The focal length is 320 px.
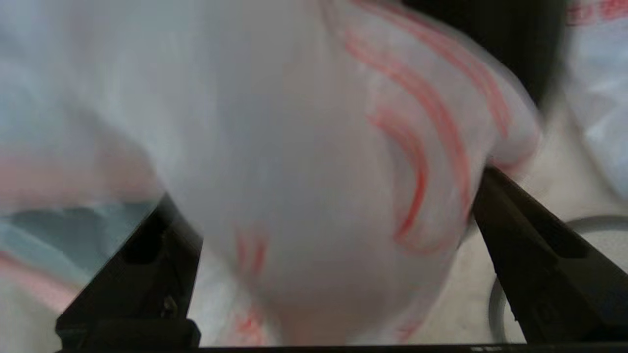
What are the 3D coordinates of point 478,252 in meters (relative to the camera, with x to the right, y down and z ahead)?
(0.210, 0.097, 0.403)

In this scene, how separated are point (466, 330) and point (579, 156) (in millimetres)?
264

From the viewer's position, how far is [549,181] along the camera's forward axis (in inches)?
14.76

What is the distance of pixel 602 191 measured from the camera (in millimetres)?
371

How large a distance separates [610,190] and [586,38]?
20.7 cm

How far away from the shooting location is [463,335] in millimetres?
434

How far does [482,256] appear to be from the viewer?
0.40 m

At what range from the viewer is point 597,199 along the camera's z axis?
374mm

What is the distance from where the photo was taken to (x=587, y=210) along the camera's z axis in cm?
37.8

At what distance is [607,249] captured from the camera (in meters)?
0.39

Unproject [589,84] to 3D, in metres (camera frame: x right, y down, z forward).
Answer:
(0.263, -0.089, 0.298)

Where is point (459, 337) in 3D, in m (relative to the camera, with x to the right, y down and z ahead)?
(0.200, 0.220, 0.431)

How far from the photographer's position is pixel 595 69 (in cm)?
28.4

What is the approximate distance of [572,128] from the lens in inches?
14.11
